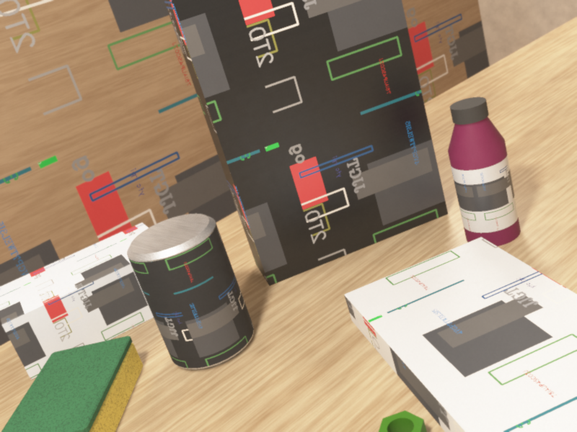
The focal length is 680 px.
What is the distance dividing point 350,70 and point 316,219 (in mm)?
141

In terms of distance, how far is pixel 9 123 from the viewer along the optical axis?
35.94 inches

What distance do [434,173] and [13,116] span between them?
1.904 feet

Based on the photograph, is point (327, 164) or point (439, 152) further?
point (439, 152)

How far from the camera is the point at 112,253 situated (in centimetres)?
67.1

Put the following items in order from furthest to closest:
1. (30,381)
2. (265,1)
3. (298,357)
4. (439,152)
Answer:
(439,152), (30,381), (265,1), (298,357)

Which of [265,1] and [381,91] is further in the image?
[381,91]

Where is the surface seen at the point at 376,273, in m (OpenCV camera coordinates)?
(0.080, 0.052, 0.612)

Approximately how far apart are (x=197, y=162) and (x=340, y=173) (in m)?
0.510

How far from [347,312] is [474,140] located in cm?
17.8

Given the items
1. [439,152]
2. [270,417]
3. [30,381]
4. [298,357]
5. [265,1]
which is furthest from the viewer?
[439,152]

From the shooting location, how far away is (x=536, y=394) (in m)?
0.380

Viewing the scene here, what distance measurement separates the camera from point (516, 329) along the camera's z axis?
17.25 inches

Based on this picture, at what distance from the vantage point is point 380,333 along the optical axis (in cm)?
47.8

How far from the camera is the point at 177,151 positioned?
107.6cm

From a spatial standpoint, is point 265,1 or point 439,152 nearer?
point 265,1

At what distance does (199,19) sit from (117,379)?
11.70 inches

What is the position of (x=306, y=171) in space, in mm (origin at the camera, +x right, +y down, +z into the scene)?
(17, -41, 623)

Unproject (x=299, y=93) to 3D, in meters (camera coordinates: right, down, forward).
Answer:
(0.010, -0.109, 0.599)

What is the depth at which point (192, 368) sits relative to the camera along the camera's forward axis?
54.7 cm

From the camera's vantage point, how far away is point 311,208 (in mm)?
636

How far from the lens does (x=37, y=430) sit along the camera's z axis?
0.480 meters

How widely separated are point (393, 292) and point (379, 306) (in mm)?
19
